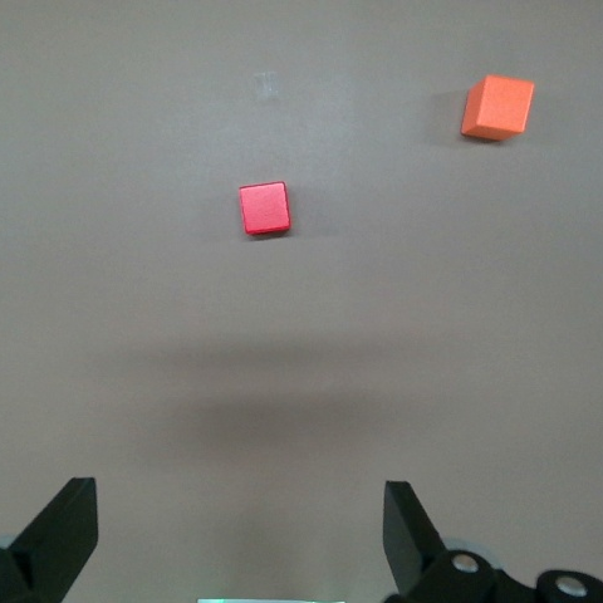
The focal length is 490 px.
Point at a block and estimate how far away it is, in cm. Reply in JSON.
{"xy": [499, 101], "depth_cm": 49.0}
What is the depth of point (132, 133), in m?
0.545
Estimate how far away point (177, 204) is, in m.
0.557
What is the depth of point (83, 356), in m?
0.589
